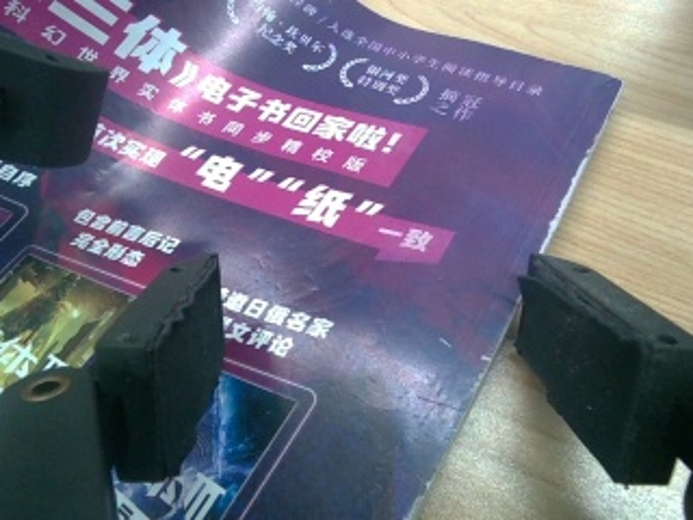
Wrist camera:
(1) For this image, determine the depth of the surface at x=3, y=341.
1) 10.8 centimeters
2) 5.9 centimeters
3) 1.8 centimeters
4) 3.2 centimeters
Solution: 1)
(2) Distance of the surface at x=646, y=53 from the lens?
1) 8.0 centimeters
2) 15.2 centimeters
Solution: 2)
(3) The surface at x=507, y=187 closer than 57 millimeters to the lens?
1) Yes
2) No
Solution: 2)
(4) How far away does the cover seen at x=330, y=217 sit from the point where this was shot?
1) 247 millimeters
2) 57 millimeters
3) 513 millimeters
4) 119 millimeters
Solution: 4)
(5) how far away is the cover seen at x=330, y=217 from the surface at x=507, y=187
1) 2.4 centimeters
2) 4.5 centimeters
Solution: 2)
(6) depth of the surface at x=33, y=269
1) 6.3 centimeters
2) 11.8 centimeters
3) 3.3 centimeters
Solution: 2)
